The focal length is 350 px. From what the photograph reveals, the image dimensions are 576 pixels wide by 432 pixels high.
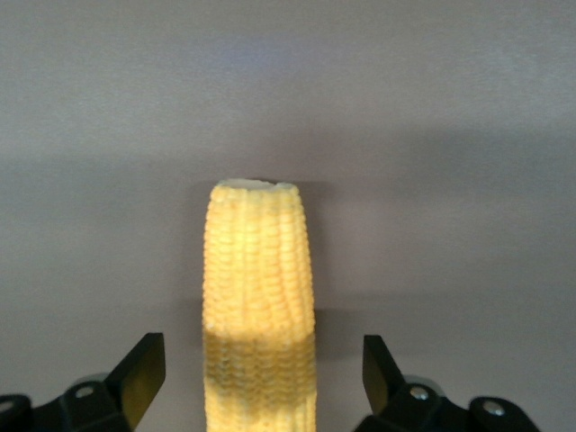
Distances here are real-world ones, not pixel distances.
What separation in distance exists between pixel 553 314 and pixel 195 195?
0.595 ft

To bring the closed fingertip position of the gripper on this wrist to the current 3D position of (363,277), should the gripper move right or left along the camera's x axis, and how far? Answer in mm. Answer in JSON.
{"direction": "right", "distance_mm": 46}

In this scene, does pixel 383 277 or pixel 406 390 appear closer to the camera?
pixel 406 390

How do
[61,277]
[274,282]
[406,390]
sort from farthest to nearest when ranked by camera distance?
[61,277] → [274,282] → [406,390]

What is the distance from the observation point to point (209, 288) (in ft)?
0.452

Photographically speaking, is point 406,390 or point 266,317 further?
point 266,317

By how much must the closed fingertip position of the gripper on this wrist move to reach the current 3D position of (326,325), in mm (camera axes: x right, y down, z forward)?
(29, -5, 12)

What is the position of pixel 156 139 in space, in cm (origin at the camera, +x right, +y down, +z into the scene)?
(-6.1, -3.5, 15.7)

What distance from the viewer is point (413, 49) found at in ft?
0.468

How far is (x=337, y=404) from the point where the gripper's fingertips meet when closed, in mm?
60

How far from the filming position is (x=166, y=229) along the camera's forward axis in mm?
168

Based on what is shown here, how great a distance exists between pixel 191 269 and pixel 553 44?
7.29 inches

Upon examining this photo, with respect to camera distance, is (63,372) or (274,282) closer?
(274,282)

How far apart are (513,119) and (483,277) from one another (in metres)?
0.073

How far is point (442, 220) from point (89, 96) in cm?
16.9

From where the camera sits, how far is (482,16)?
0.138m

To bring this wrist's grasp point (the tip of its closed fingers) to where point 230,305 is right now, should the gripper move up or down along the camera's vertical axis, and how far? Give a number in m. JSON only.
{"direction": "up", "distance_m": 0.026}

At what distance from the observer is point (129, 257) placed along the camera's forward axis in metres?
0.172

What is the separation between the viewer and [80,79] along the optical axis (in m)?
0.152

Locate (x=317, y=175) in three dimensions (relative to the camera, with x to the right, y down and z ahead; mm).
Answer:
(12, -19, 157)

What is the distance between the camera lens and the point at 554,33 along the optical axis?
13.9 centimetres

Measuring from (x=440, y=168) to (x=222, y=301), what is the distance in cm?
10.9

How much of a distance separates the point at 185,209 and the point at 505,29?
156 millimetres

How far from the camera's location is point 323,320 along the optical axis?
17.5cm

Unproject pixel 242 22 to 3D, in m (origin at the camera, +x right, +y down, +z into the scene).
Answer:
(-0.020, -0.081, 0.144)

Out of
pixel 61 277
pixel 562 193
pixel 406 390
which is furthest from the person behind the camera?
pixel 61 277

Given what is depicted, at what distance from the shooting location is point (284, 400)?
0.141 m
